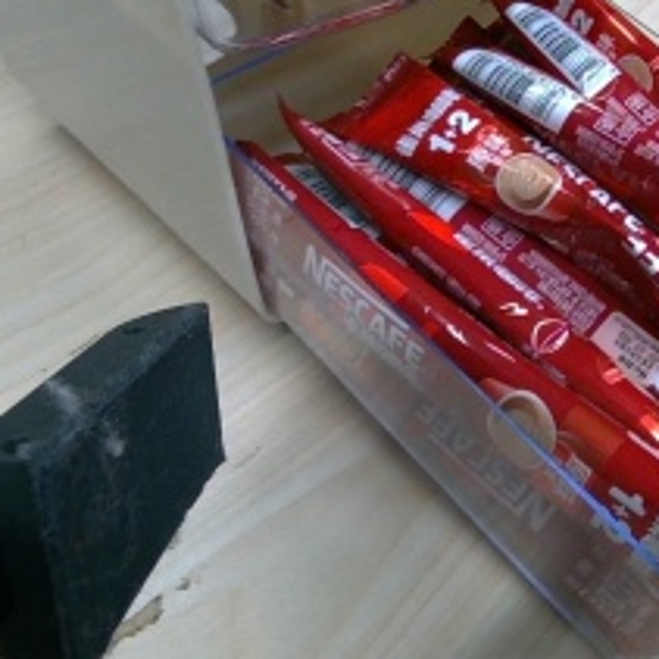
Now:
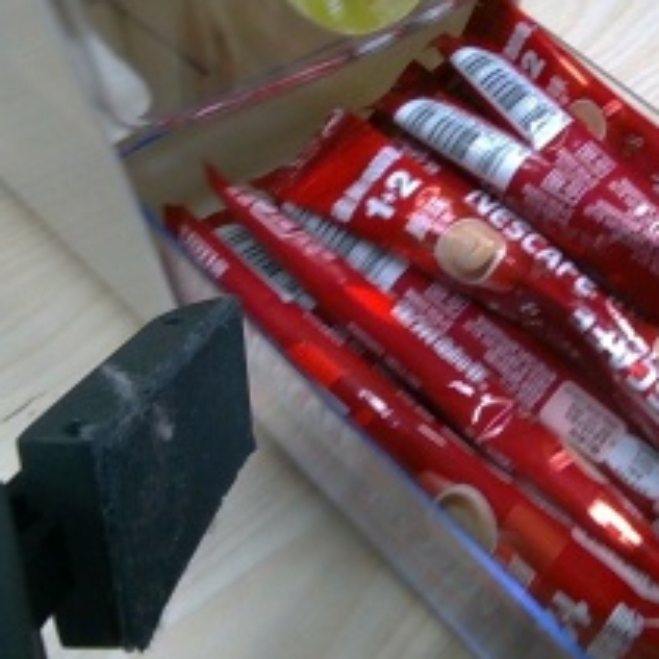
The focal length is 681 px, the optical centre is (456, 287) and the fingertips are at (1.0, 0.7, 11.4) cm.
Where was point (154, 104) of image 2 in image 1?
[239, 31]
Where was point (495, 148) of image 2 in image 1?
[548, 93]
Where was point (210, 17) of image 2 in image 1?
out of view
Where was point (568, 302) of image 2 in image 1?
[621, 229]
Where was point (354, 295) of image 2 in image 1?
[418, 220]
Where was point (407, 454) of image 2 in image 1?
[470, 362]
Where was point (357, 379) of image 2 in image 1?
[422, 296]
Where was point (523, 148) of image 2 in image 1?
[575, 94]
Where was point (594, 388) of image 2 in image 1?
[642, 319]
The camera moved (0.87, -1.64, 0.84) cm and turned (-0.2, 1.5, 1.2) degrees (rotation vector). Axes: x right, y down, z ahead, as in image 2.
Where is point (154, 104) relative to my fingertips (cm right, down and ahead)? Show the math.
Match in image 1: (239, 31)
Lens distortion: small
With the camera's turn undone = (239, 31) rotated by (0.2, -1.5, -1.2) degrees = (213, 31)
Shift in y = 31 - 104 = -73 px
Pixels from centre = 31 - 287 = -256 px
Depth = (focal length * move down - pixels from centre * move ahead) / shift = (681 * (-1.64) - (-256) * 0.84) / (-73) = (-1116.84 - (-215.04)) / (-73) = -901.8 / (-73) = 12.4 cm
Right of the camera = (x - centre x) * depth / focal length = (154 - 456) * 12.4 / 681 = -5.5 cm
Down from the camera = (y - centre y) * depth / focal length = (104 - 287) * 12.4 / 681 = -3.3 cm
Offset = (right, down, depth) - fingertips = (-5.5, -3.3, 12.4) - (1.0, 0.7, 11.4) = (-6.5, -4.0, 1.0) cm
Would closing now pinch that exact spot? no
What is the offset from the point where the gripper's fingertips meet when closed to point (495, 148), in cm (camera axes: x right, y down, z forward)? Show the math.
Match in image 1: (548, 93)
Lens distortion: small
With the camera's turn undone = (548, 93) rotated by (0.2, -1.5, -1.2) degrees = (526, 89)
Shift in y = 89 - 148 = -59 px
Pixels from centre = 89 - 287 = -198 px
Depth = (focal length * move down - pixels from centre * move ahead) / shift = (681 * (-1.64) - (-198) * 0.84) / (-59) = (-1116.84 - (-166.32)) / (-59) = -950.52 / (-59) = 16.1 cm
Right of the camera = (x - centre x) * depth / focal length = (495 - 456) * 16.1 / 681 = 0.9 cm
Down from the camera = (y - centre y) * depth / focal length = (148 - 287) * 16.1 / 681 = -3.3 cm
Offset = (right, down, depth) - fingertips = (0.9, -3.3, 16.1) - (1.0, 0.7, 11.4) = (-0.1, -4.0, 4.7) cm
Would closing now pinch that exact spot? no
